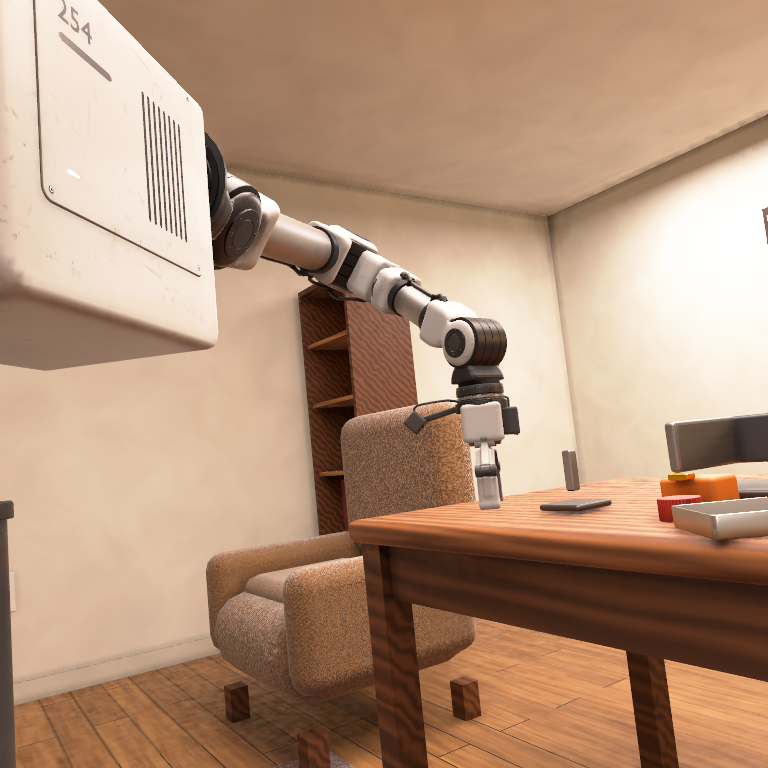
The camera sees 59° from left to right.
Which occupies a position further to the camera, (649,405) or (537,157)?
(649,405)

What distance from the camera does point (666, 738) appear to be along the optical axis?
184.9 cm

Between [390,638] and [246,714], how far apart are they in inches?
56.84

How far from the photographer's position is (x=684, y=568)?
82.3cm

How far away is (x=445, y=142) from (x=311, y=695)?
3.077 metres

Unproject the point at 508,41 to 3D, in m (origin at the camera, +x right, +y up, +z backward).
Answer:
(0.553, 1.522, -3.003)

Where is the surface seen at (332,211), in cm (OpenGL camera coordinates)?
(-32.9, 110.1, -431.3)

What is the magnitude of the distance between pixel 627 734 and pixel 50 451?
2.723m

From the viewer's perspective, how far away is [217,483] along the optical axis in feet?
11.999

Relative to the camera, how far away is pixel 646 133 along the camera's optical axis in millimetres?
4081

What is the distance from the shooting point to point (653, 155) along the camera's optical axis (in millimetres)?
4421

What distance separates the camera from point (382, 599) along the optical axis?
4.701ft

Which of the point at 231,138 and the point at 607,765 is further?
the point at 231,138

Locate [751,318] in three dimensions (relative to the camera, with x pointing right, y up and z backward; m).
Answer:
(2.226, 0.397, -4.095)

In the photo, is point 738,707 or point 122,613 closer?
point 738,707

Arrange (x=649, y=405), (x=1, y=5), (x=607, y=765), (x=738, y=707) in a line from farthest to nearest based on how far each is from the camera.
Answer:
1. (x=649, y=405)
2. (x=738, y=707)
3. (x=607, y=765)
4. (x=1, y=5)

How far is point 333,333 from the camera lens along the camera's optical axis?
413.1cm

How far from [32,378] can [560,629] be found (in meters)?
2.962

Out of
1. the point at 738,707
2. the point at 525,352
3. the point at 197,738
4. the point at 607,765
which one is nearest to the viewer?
the point at 607,765

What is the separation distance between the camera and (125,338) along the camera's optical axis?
20.56 inches

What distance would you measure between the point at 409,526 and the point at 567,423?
13.585 ft

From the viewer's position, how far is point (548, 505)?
1.242 m

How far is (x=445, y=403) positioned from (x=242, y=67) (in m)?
1.780
